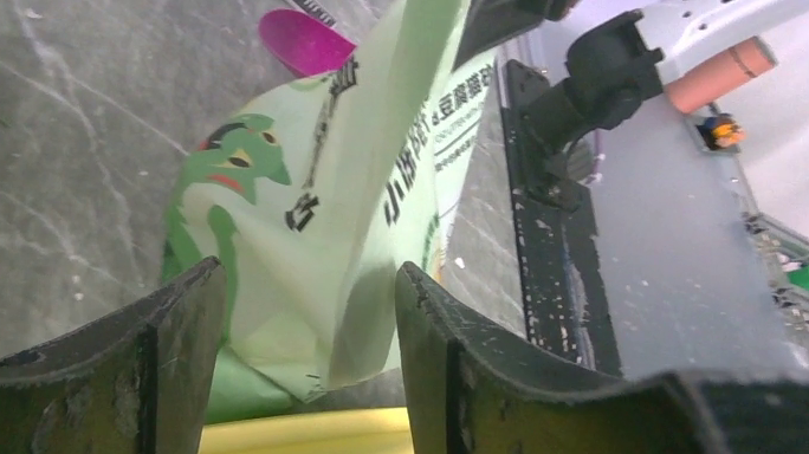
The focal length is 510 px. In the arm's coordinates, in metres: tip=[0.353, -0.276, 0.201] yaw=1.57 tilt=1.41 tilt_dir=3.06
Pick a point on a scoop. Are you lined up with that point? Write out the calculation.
Scoop: pixel (305, 45)
Where the gripper would land if lowered vertically: (175, 382)
Error right in the image ≈ 0.054 m
Error up in the image ≈ 0.258 m
Image right, in the arm's axes = (cos(yaw), sin(yaw)) = (cos(1.57), sin(1.57)) = (0.001, 1.000)
Image up, in the arm's axes = (-sin(yaw), cos(yaw)) = (-1.000, 0.001)
Move = error right × image right + error up × image up = 0.054 × (0.001, 1.000) + 0.258 × (-1.000, 0.001) = (-0.258, 0.054) m
Target = tip + move = (0.353, -0.276) + (-0.258, 0.054) = (0.095, -0.222) m
Distance to move = √((-0.258)² + 0.054²) = 0.264 m
Lined up (within 0.02 m)? 0.264 ≥ 0.02, so no
